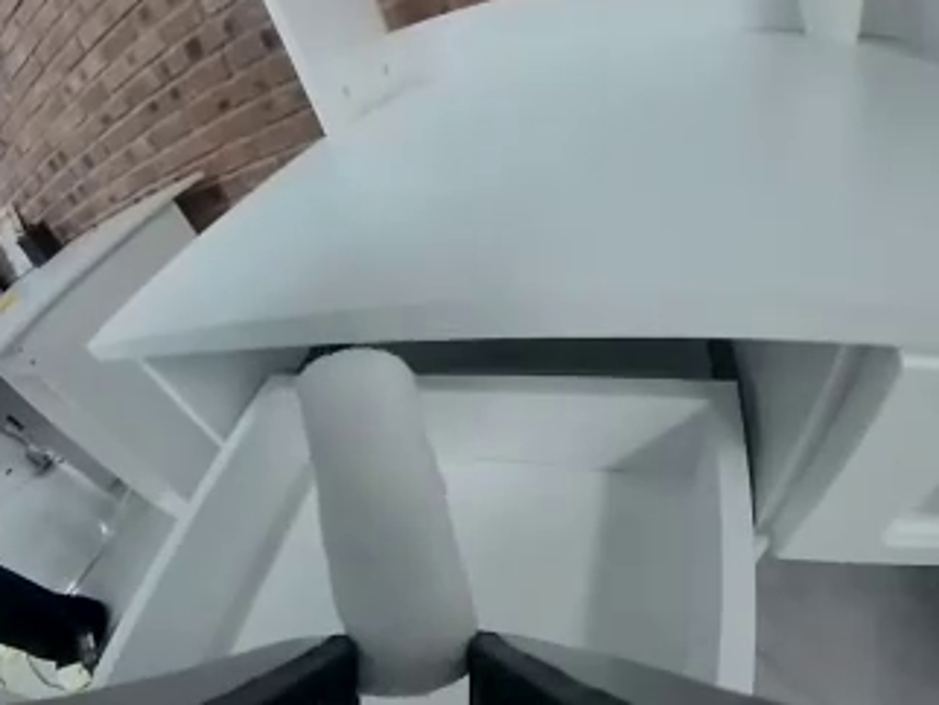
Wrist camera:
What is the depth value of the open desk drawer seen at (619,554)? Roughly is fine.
around 25 cm
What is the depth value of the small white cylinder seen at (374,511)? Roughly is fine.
around 11 cm
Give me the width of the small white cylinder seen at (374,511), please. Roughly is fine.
around 3 cm
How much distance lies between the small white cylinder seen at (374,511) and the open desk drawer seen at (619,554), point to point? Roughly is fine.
around 21 cm
